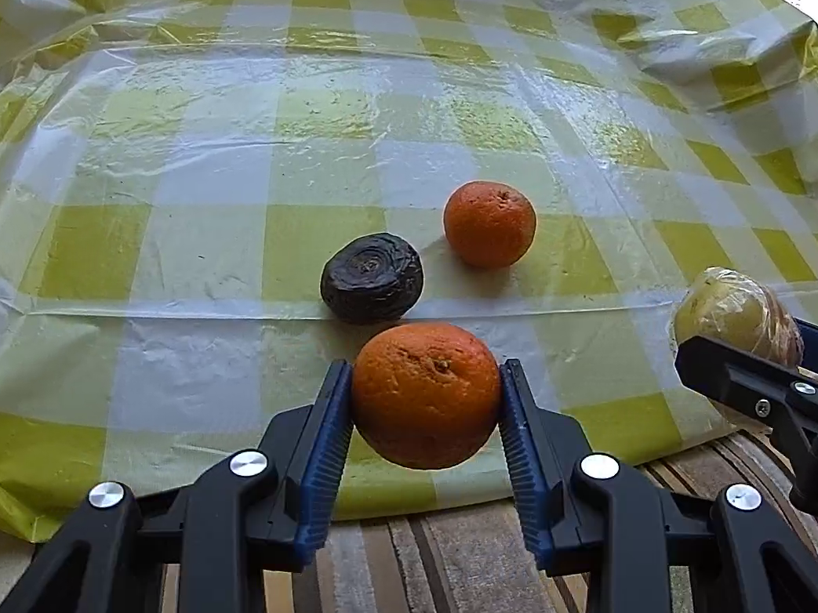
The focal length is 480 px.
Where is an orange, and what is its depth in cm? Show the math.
Location: (427, 393)
Opposite edges: (351, 396), (501, 396)
Apparent size = 501 - 351 = 150 px
Physical size ≈ 3.4 cm
Depth = focal length * physical size / apparent size = 480 * 3.4 / 150 = 10.9 cm
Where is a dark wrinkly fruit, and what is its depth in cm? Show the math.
Location: (370, 280)
Opposite edges: (320, 289), (422, 269)
Apparent size = sqrt((422 - 320)^2 + (289 - 269)^2) = 104 px
Physical size ≈ 3.8 cm
Depth = focal length * physical size / apparent size = 480 * 3.8 / 104 = 17.5 cm
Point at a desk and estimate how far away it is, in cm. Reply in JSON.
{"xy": [190, 175], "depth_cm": 22.0}
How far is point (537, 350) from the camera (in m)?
0.198
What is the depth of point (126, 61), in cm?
27.7
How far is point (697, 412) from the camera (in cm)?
19.2
